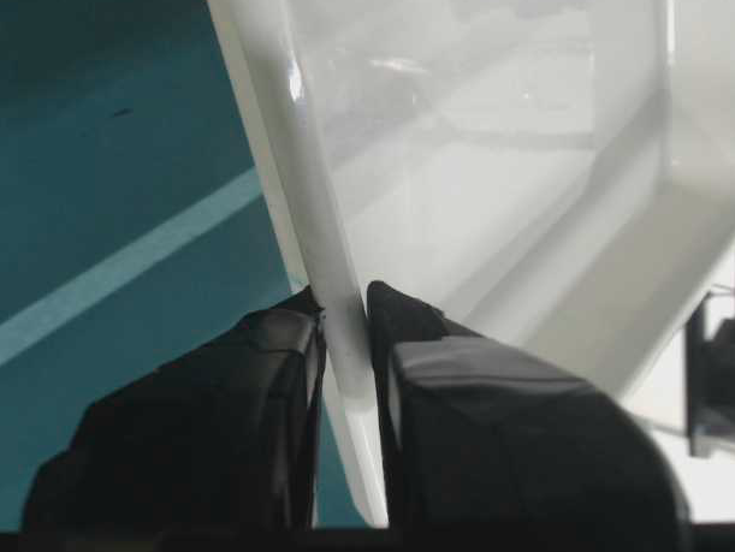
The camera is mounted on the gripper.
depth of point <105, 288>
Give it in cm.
24.5
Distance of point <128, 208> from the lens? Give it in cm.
24.5
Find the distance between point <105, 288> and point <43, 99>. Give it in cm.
6.2
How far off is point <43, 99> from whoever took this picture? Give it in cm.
21.6
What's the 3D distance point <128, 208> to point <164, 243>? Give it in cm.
1.9
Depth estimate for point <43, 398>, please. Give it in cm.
23.7
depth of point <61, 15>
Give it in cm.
21.5
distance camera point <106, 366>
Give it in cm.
25.1
